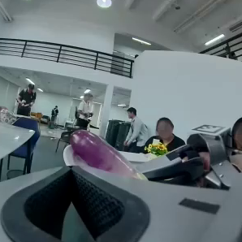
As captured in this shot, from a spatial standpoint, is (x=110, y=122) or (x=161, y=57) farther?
(x=110, y=122)

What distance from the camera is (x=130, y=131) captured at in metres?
3.28

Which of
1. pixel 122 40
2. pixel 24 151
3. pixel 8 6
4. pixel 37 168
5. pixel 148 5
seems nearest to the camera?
pixel 24 151

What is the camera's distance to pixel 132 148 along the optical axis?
3.27 metres

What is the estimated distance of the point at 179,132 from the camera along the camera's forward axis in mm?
2888

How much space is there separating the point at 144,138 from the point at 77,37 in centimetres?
448.9

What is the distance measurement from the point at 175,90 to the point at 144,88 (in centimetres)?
131.3

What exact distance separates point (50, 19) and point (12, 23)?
1765 mm

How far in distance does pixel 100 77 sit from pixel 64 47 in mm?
1930

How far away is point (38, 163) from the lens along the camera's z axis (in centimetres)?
180.0

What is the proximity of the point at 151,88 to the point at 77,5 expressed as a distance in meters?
4.77

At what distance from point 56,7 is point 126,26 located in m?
3.27

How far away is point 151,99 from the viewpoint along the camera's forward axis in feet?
12.64

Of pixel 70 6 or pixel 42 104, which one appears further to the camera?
pixel 42 104

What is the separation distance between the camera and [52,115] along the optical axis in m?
6.78

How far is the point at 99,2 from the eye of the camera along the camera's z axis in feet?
10.64

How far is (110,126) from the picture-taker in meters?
4.21

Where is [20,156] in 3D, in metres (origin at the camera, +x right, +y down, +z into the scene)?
(-1.080, 0.451, 1.058)

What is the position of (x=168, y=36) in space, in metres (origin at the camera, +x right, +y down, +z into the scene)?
(2.754, -4.127, 5.807)

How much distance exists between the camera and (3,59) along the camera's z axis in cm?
279.5

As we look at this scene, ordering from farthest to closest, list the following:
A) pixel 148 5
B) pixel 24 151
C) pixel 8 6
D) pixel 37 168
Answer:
pixel 148 5 → pixel 8 6 → pixel 37 168 → pixel 24 151

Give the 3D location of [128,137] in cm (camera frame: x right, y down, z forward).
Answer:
(19.8, 41.6, 325.3)

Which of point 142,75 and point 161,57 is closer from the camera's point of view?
point 161,57
